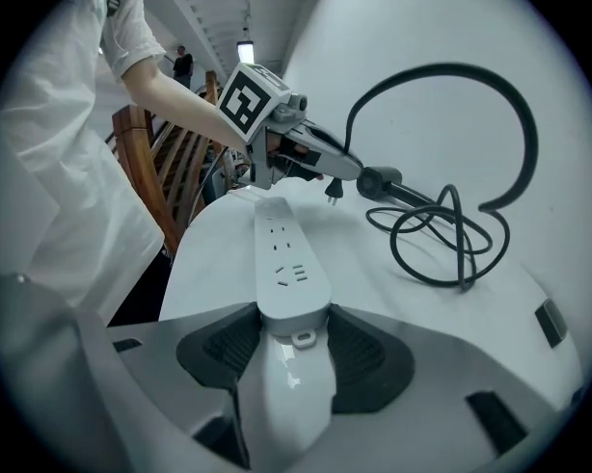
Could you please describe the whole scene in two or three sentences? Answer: A wide-angle view looks over a gripper's jaws at a white power strip on a white surface, with a looped black cable to the right. A person in white clothing stands on the left, with an arm extended toward a grey device bearing a black-and-white marker cube. Behind them are a wooden railing and another person in dark clothes, farther away.
In terms of distance to the camera, which is greater: the point at column 285, row 132 or the plug located at column 335, row 190? Answer: plug located at column 335, row 190
Find out if the point at column 379, row 184 is farther than 200 mm from the camera
Write 1 for yes and 0 for no. Answer: 1
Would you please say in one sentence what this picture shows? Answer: A gripper's dark-padded jaws hold a white power strip over a white surface, while a person's arm reaches in with another handheld device near a black plug.
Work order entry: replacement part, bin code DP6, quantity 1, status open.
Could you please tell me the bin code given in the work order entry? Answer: DP6
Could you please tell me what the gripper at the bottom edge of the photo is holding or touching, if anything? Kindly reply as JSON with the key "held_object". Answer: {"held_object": "white power strip"}
